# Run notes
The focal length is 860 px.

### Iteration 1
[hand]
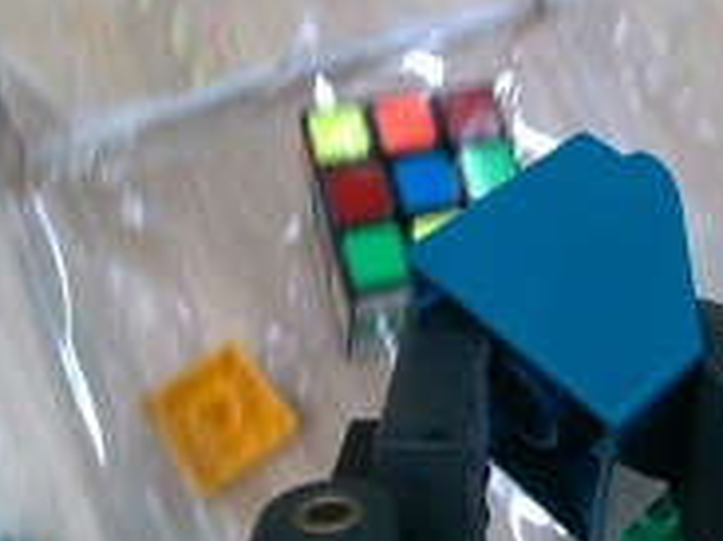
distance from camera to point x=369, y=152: 0.234 m
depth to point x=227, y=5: 0.316 m
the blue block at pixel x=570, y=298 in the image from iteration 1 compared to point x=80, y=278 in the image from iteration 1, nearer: The blue block at pixel x=570, y=298 in the image from iteration 1
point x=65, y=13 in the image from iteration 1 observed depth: 0.315 m

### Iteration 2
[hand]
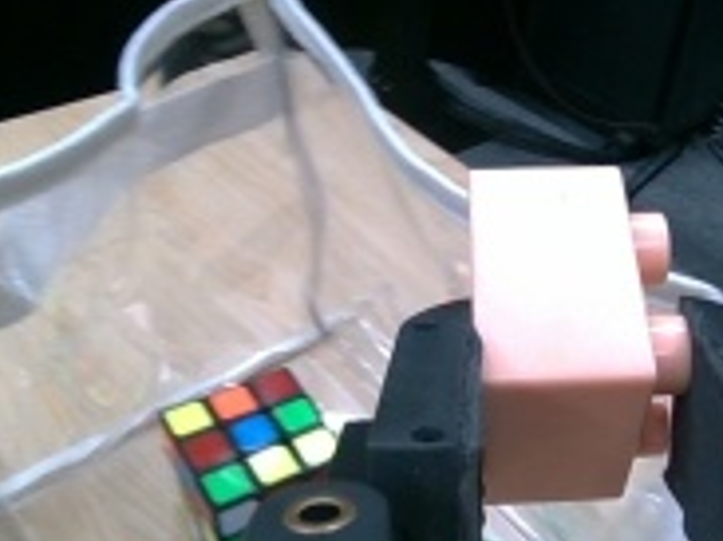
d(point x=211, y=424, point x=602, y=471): 0.267 m
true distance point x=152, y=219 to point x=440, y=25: 1.303 m
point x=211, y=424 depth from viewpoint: 0.351 m
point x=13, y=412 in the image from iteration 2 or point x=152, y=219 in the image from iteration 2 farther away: Point x=152, y=219 in the image from iteration 2

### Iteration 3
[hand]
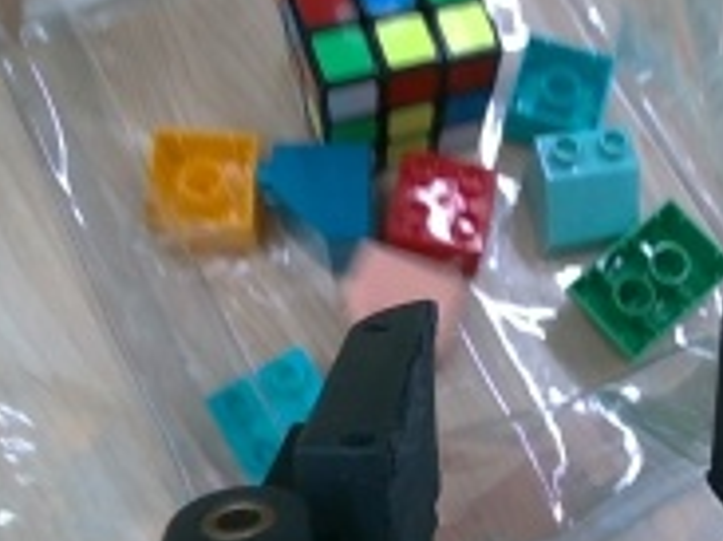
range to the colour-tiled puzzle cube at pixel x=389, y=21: 0.250 m
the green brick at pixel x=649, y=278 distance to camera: 0.261 m
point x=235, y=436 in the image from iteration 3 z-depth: 0.248 m
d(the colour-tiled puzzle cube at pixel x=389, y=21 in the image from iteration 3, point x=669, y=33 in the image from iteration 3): 0.129 m
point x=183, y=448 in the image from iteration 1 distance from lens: 0.247 m
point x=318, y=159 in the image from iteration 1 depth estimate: 0.233 m
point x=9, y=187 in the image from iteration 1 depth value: 0.292 m
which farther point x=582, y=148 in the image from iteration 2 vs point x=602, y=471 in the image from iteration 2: Point x=582, y=148 in the image from iteration 2
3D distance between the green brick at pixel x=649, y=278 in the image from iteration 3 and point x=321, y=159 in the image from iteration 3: 0.108 m
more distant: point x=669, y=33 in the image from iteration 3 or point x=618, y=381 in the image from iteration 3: Point x=669, y=33 in the image from iteration 3
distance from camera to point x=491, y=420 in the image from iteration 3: 0.268 m
